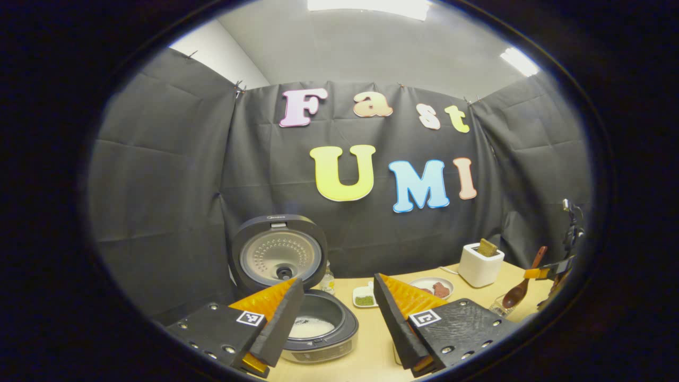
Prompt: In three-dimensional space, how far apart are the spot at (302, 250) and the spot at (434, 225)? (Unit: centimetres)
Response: 80.7

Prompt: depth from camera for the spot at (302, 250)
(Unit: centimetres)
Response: 39.9

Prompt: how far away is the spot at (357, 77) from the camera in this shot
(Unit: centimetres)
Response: 213.2

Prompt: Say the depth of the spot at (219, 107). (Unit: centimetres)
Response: 77.0

